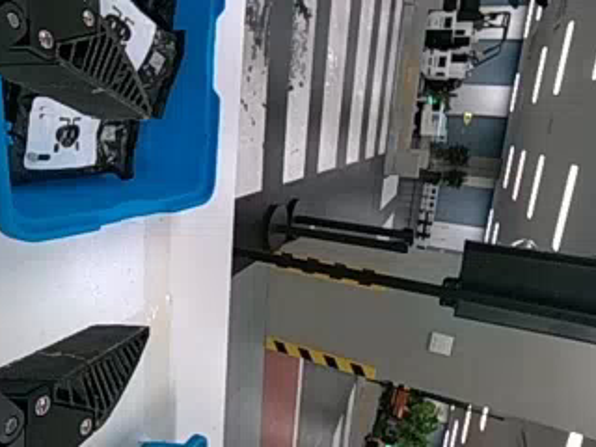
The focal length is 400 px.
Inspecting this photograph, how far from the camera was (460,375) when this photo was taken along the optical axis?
8.018 feet

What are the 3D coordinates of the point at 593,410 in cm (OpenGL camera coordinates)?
(161.3, -102.6, -220.5)

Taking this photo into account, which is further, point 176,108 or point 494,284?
point 494,284

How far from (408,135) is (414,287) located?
5.78m

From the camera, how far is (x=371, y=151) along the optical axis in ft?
18.13

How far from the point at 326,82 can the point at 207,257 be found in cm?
298.9

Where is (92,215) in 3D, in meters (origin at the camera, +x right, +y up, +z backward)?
(-0.158, 0.006, -0.305)

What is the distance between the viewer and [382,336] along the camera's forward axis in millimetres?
2582

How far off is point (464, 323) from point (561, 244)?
411.9cm

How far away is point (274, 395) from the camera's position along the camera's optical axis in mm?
3305

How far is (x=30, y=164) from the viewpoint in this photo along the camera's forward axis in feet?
0.97

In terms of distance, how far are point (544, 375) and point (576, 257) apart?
3.470 feet

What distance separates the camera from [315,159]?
3.35m

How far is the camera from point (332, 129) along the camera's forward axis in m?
3.66

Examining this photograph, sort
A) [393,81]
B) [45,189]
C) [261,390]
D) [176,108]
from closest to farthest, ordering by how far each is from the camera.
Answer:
[45,189] → [176,108] → [261,390] → [393,81]

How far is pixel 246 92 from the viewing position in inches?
84.11

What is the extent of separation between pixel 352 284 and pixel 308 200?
991mm

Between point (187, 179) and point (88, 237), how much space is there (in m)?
0.12

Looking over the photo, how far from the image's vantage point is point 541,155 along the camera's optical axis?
730.7 centimetres

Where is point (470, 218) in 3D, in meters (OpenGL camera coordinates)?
(5.213, 0.140, -12.241)

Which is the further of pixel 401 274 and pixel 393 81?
pixel 393 81

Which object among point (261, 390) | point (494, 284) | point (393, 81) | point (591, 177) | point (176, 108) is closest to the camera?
point (176, 108)

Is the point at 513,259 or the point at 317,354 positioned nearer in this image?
the point at 513,259
